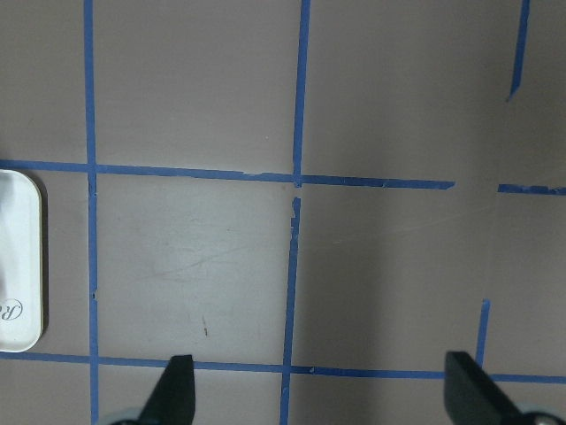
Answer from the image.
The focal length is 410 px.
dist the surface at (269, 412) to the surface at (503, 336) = 31.0 centimeters
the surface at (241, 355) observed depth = 51.5 centimeters
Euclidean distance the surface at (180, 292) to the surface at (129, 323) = 7.6 centimeters
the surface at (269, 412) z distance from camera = 52.5 centimeters
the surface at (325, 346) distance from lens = 51.3 centimeters
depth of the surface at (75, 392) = 52.2 centimeters
